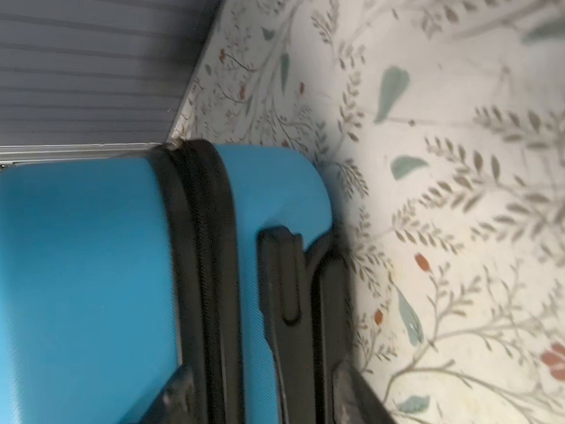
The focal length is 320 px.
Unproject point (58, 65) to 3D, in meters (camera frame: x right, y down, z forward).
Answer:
(-0.347, -0.212, 0.473)

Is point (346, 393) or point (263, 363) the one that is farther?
point (263, 363)

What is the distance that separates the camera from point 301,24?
0.791 ft

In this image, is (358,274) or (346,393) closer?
(346,393)

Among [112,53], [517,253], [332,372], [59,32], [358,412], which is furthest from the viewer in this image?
[112,53]

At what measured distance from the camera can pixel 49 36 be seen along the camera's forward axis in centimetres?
41.4

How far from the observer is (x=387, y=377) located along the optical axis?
0.667 feet

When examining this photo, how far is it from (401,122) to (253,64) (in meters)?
0.19

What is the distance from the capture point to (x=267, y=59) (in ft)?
0.96

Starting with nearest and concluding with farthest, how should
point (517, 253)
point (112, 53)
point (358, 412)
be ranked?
point (358, 412) → point (517, 253) → point (112, 53)

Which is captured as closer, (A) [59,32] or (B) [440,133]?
(B) [440,133]

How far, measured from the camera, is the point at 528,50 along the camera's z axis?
0.399 feet

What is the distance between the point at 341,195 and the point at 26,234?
0.574 feet

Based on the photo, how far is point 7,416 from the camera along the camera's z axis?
13.0 centimetres

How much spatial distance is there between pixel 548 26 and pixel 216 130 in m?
0.37

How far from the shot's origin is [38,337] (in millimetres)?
129

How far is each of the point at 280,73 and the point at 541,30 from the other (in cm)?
19.0

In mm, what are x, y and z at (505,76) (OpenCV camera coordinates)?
(88, -51, 129)

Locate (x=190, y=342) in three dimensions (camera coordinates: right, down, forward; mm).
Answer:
(-44, 58, 153)

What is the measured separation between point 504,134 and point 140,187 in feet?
0.53

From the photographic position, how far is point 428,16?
15.4cm

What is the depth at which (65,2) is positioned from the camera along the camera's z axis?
36.8 centimetres

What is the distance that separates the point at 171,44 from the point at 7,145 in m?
0.49
